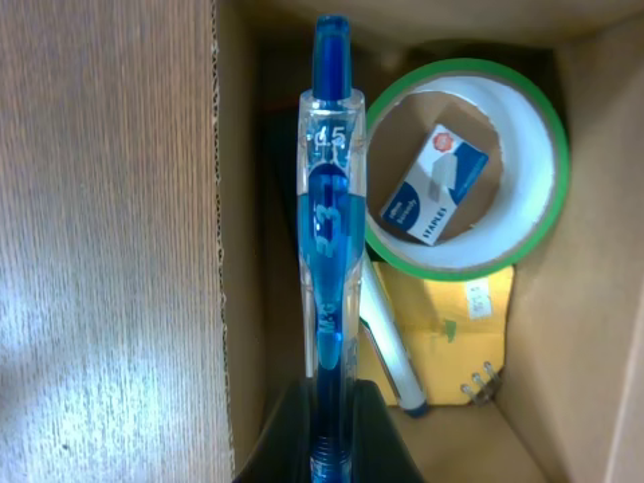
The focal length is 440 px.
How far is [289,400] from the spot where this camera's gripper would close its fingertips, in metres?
0.017

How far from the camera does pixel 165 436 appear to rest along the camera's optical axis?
0.258 meters

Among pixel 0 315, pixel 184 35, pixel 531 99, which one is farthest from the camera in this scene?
pixel 0 315

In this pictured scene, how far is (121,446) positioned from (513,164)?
0.880ft

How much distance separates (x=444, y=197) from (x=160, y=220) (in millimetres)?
146

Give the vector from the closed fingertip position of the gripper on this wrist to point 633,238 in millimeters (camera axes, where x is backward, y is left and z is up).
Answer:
(-42, -99, 36)

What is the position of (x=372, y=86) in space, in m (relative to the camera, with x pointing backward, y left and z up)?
(-0.207, -0.024, 0.074)

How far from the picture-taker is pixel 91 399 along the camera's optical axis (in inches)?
9.95

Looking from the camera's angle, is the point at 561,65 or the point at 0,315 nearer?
the point at 561,65

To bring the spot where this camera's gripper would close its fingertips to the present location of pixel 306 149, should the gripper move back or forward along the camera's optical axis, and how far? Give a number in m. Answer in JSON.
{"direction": "back", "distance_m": 0.024}

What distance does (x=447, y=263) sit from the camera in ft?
0.620

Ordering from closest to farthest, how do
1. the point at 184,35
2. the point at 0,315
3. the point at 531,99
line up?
1. the point at 531,99
2. the point at 184,35
3. the point at 0,315

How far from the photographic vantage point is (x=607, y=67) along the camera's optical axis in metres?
0.149

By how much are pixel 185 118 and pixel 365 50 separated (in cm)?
9.4

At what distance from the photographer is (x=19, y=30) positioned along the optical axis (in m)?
0.208

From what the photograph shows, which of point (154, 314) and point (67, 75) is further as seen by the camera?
point (154, 314)

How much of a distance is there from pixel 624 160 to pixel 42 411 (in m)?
0.312

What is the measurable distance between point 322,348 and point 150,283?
0.181 metres

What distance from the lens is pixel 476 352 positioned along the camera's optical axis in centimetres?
23.0

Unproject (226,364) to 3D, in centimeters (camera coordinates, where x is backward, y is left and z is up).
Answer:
(-13.3, 2.9, -3.7)

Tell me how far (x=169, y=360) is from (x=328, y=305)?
19.9cm

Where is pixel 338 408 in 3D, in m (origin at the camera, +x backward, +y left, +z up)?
(-0.083, -0.003, -0.032)

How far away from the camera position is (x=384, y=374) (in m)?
0.228

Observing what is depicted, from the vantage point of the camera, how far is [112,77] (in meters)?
0.213

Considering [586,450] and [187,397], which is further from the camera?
[187,397]

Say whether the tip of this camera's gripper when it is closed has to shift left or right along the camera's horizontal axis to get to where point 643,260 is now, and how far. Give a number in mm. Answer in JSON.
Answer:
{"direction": "right", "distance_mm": 99}

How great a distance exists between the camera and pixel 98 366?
9.76 inches
